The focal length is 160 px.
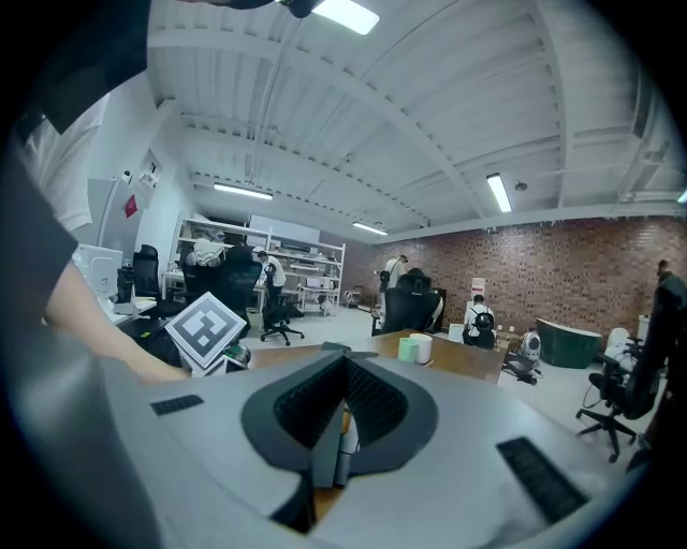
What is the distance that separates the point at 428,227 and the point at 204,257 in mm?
4495

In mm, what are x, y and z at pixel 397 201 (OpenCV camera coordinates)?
(1205, -1538, 3299)

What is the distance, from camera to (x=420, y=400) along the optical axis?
6.3cm

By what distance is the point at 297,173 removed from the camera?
2672 mm

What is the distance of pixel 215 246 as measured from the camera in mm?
1298

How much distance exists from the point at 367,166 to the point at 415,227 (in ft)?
8.718

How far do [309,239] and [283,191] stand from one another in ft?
4.706

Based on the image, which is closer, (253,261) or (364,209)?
(253,261)

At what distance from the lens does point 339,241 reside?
15.987ft

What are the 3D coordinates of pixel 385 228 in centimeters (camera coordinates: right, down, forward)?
(128.6, -126.0, 466.4)

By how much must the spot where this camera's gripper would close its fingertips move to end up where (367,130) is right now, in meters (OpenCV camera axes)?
(0.318, -1.805, 1.528)

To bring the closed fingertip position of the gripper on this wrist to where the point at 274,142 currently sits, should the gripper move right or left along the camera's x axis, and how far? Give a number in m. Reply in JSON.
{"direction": "left", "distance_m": 0.990}

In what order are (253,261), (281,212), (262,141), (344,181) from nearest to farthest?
(253,261)
(262,141)
(344,181)
(281,212)

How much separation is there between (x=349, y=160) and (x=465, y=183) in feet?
6.471

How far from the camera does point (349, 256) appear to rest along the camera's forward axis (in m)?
5.685

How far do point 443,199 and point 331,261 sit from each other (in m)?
3.018

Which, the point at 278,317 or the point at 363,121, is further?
the point at 278,317

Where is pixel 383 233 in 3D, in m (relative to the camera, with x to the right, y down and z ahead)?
(1.172, -1.086, 4.495)

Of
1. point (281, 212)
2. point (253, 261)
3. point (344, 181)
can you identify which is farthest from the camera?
point (281, 212)

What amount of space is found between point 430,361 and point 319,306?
12.779 feet

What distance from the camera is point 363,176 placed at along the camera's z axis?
8.629ft

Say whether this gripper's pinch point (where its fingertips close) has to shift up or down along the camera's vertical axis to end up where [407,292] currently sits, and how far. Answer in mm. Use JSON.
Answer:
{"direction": "down", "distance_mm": 139}

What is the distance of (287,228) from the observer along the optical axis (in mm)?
4171

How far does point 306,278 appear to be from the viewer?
3.797 meters

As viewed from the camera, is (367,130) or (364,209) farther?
(364,209)

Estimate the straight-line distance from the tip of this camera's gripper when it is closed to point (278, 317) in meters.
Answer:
2.701

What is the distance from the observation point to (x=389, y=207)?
142.13 inches
